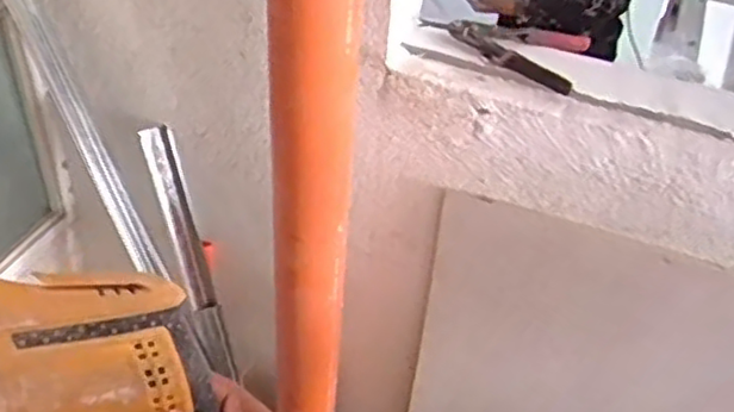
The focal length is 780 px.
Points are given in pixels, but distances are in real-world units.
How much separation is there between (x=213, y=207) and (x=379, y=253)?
0.329m

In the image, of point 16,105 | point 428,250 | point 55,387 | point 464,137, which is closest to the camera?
point 55,387

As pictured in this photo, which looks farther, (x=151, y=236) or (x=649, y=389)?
(x=151, y=236)

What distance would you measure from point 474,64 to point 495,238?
0.252 meters

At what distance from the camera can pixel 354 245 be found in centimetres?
127.2

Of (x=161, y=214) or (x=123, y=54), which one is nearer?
(x=123, y=54)

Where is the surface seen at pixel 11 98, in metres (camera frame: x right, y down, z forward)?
(-0.618, -0.187, 1.347)

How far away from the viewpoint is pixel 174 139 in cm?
132.1

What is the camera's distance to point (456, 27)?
108.2 centimetres

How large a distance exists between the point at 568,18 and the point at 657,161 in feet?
3.277

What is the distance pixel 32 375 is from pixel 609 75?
89.1cm

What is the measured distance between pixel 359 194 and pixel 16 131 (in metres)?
0.643

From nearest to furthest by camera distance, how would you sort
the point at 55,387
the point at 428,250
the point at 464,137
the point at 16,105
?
the point at 55,387 → the point at 464,137 → the point at 428,250 → the point at 16,105

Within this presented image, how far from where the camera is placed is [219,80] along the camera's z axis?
121.6cm

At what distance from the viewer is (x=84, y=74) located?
1294 millimetres

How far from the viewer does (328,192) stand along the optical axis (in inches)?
41.37

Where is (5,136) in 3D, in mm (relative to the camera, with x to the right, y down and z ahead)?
(-638, -123, 1367)

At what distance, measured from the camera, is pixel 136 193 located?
141.1 centimetres

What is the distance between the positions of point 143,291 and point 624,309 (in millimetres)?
871

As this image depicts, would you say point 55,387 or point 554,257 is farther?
point 554,257

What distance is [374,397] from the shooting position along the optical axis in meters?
1.438

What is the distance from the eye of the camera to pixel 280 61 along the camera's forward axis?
922mm

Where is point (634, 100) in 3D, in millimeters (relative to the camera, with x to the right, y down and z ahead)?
(362, -143, 1048)
